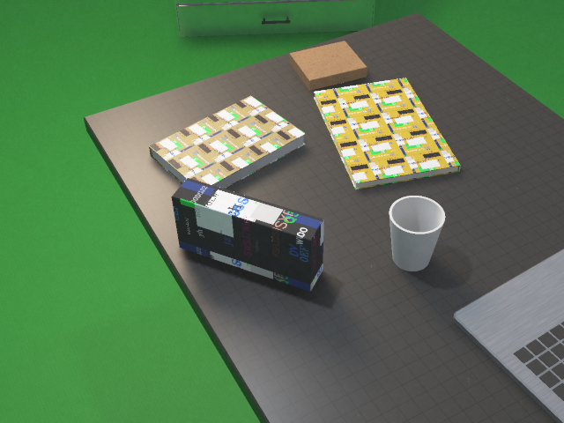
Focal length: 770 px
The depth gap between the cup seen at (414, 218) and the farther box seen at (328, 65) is 0.298 m.
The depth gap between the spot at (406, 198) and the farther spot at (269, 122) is 0.209 m.
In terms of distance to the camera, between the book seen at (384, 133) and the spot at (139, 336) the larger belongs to the spot at (139, 336).
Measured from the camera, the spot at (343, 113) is 1.188 m away.
